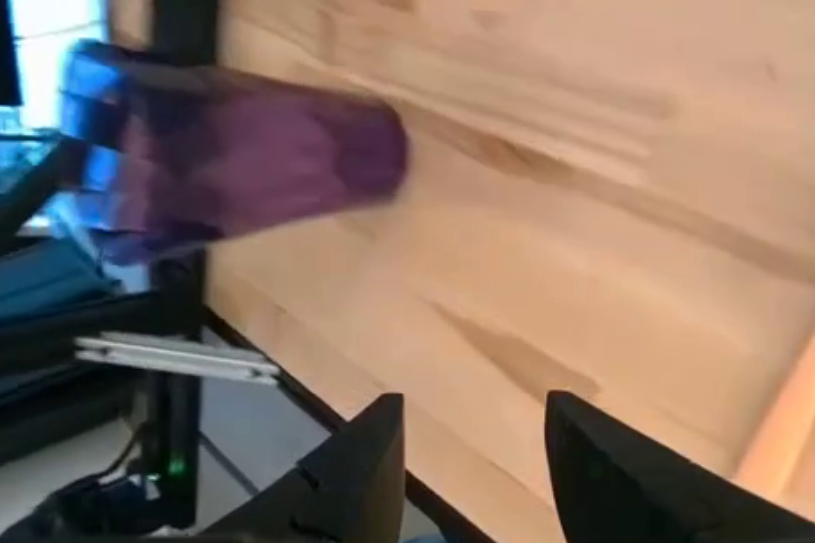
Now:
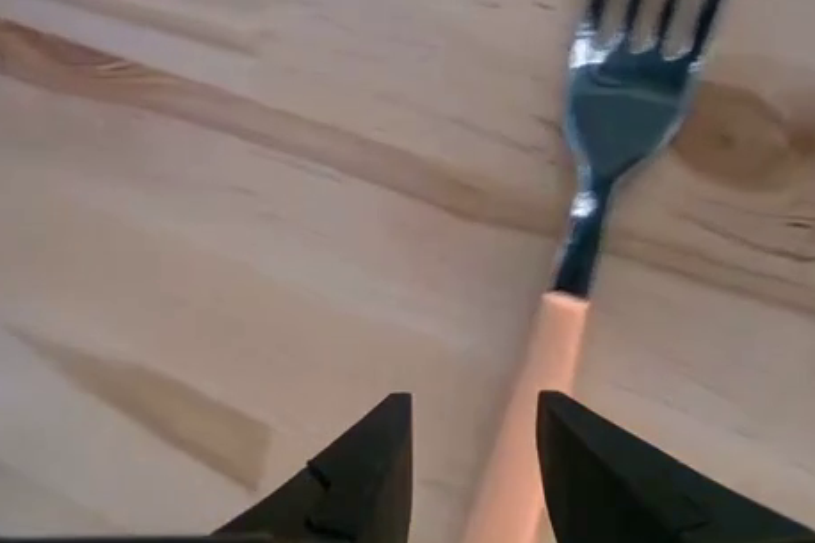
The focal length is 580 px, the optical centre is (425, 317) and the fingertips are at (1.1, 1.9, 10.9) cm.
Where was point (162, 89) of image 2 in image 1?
[585, 181]
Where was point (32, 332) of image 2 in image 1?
[448, 309]
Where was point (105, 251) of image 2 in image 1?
[517, 267]
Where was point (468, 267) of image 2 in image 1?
[766, 302]
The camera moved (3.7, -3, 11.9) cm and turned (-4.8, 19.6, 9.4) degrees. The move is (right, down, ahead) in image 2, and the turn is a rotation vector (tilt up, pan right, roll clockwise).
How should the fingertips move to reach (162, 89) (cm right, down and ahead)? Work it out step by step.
In image 1: (585, 181)
Lens distortion: small
With the camera's turn undone = (585, 181) rotated by (4.8, -19.6, -9.4) degrees = (357, 125)
Shift in x = 357 - 162 = 195 px
Pixels from centre = 357 - 425 = -68 px
Depth = (focal length × move right - pixels from centre × move ahead) / shift = (580 × 3.7 - (-68) × 11.9) / 195 = (2146 - (-809.2)) / 195 = 2955.2 / 195 = 15.2 cm
Right of the camera = (x - centre x) × depth / focal length = (162 - 425) × 15.2 / 580 = -6.9 cm
Down from the camera = (y - centre y) × depth / focal length = (89 - 317) × 15.2 / 580 = -6.0 cm
Offset = (right, down, depth) - fingertips = (-6.9, -6.0, 15.2) - (1.1, 1.9, 10.9) = (-8.0, -7.9, 4.3) cm
Between the fingers? no
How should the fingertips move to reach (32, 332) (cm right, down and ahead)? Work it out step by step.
In image 1: (448, 309)
Lens distortion: small
With the camera's turn undone = (448, 309) rotated by (4.8, -19.6, -9.4) degrees = (239, 272)
Shift in x = 239 - 32 = 207 px
Pixels from centre = 239 - 425 = -186 px
Depth = (focal length × move right - pixels from centre × move ahead) / shift = (580 × 3.7 - (-186) × 11.9) / 207 = (2146 - (-2213.4)) / 207 = 4359.4 / 207 = 21.1 cm
Right of the camera ≈ -14.5 cm
Down from the camera ≈ 0.5 cm
Offset = (right, down, depth) - fingertips = (-14.5, 0.5, 21.1) - (1.1, 1.9, 10.9) = (-15.6, -1.4, 10.2) cm
Between the fingers? no
